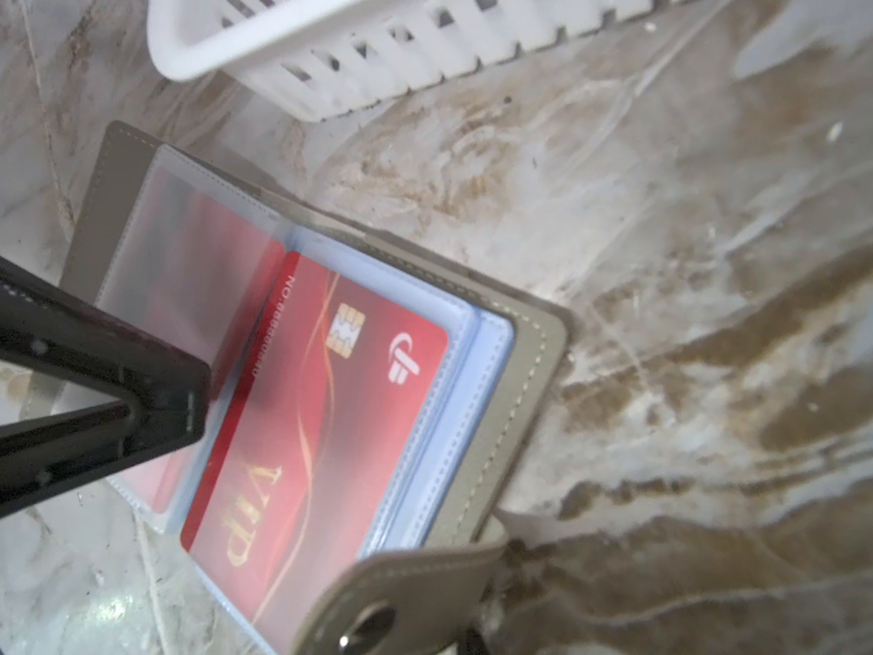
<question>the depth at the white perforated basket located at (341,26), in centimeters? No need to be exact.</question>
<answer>Around 10 cm.</answer>
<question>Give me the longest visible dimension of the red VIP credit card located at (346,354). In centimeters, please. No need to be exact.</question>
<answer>About 8 cm, I think.</answer>
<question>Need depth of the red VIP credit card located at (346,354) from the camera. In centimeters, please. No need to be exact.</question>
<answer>Somewhere near 12 cm.</answer>
